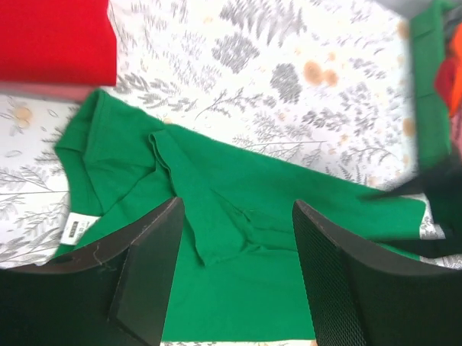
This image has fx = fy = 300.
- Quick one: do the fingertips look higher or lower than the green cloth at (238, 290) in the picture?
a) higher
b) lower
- a)
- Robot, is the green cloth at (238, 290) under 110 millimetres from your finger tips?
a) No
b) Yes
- a)
